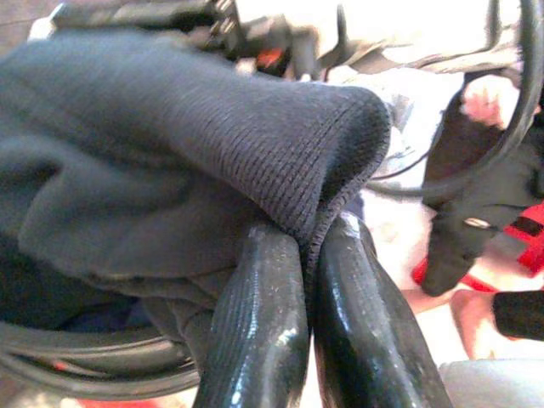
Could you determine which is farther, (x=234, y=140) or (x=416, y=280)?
(x=416, y=280)

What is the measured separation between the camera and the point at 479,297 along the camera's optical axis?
2.927 ft

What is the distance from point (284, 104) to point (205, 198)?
3.7 cm

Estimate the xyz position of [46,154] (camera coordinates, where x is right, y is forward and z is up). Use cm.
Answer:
(-7.5, 11.1, 1.6)

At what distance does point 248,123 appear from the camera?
77 millimetres

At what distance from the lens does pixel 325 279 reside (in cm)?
6.5

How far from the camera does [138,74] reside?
99mm

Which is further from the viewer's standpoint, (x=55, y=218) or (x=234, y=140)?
(x=55, y=218)

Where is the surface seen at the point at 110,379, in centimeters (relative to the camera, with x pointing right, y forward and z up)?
(-14.8, 30.4, -15.5)

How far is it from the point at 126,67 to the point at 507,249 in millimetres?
1184

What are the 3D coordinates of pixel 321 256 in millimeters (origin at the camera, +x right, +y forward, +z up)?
(9, 70, -10)

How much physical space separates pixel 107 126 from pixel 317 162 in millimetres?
71

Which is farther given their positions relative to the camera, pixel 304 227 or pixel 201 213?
pixel 201 213

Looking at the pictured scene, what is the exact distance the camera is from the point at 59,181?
109 millimetres

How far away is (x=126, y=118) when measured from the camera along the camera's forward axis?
101 mm

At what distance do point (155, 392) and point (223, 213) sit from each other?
0.280m

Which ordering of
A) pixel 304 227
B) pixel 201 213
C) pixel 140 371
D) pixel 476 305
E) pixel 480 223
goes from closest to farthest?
pixel 304 227 → pixel 201 213 → pixel 140 371 → pixel 480 223 → pixel 476 305

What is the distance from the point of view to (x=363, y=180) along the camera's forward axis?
77 mm

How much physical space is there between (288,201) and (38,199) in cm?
9.2

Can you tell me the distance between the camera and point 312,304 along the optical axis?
7.1 cm

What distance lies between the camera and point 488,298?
87.3 centimetres

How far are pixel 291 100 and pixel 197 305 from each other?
0.249ft

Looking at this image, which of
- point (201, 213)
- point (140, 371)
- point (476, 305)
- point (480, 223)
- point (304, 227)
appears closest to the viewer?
point (304, 227)
